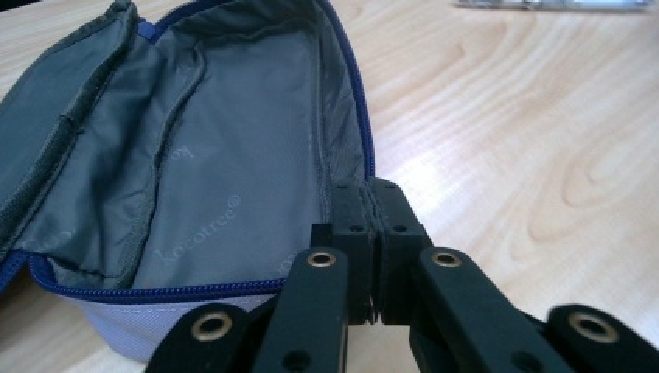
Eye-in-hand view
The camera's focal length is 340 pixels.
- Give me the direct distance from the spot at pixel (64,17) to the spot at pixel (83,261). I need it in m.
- 0.308 metres
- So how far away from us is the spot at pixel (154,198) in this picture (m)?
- 0.175 metres
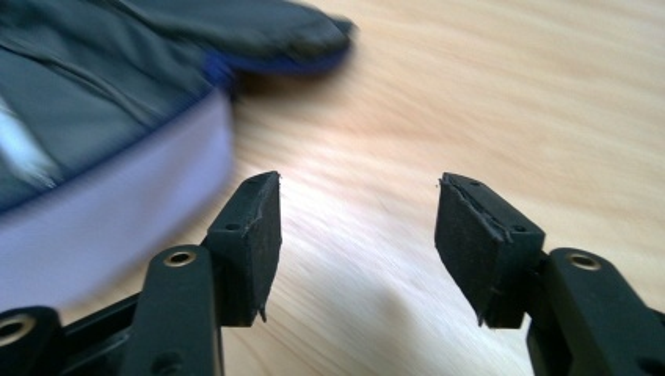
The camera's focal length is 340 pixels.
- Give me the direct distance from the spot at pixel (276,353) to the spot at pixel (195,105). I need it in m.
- 0.091 metres
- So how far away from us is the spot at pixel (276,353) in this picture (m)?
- 0.115 metres
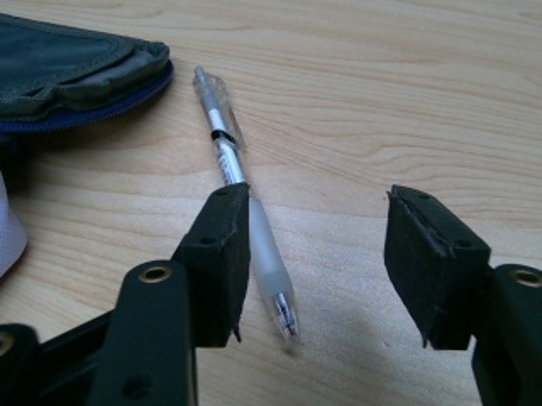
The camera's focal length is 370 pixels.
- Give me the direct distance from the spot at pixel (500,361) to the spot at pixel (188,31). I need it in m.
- 0.233 metres
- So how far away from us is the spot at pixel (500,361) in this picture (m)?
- 0.062 metres
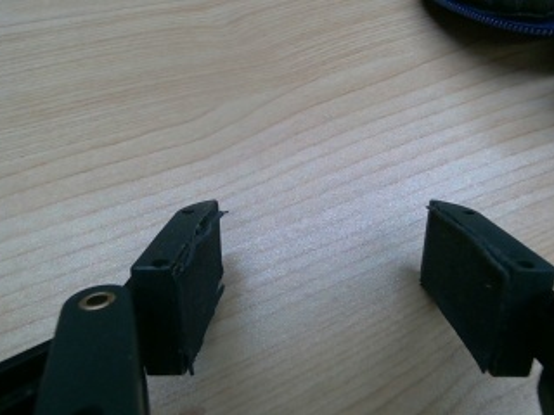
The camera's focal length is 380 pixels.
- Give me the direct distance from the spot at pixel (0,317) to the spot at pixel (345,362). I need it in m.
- 0.094 metres
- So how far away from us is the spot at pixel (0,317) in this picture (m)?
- 0.104 metres
